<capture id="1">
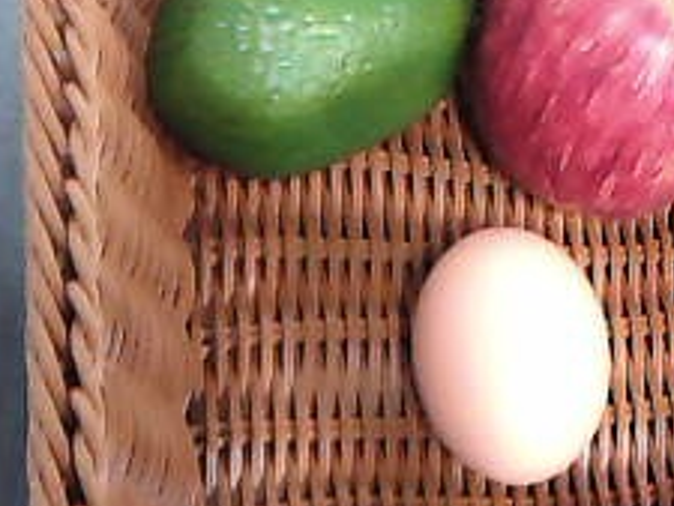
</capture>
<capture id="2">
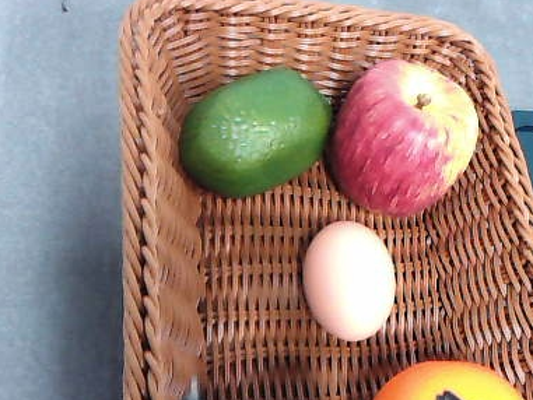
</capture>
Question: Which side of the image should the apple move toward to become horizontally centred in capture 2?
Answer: left

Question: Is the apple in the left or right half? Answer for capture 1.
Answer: right

